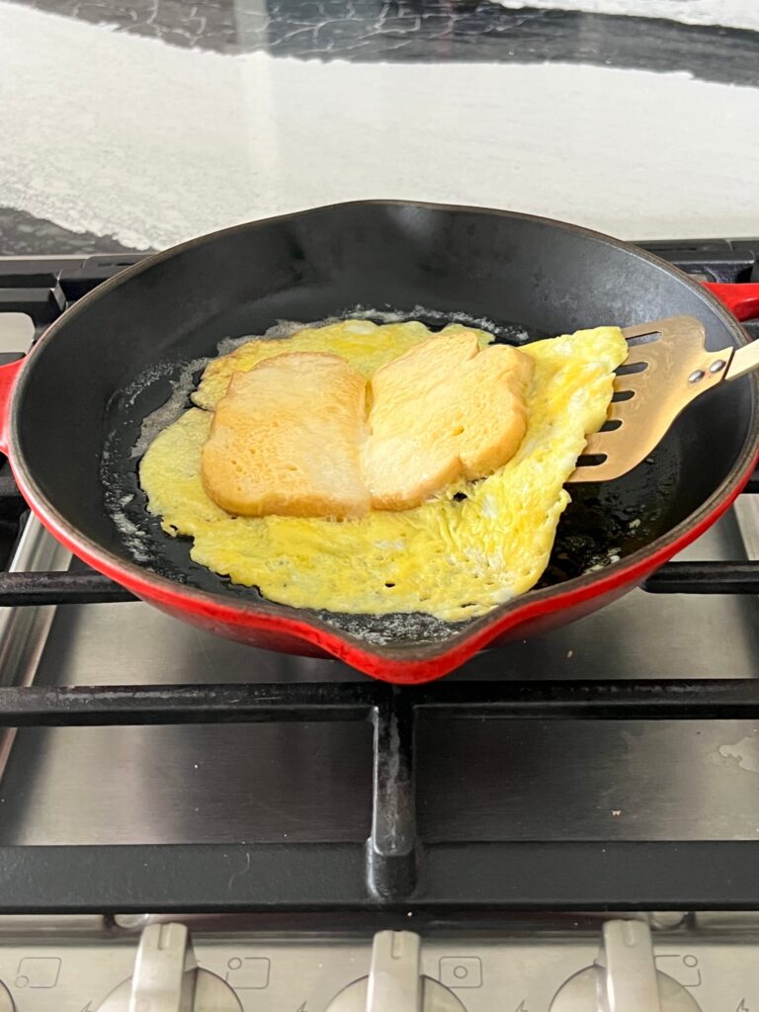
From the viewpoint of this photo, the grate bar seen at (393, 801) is 49.3 centimetres away.
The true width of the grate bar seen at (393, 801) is 1.4 centimetres.
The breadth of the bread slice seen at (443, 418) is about 9.0 centimetres.
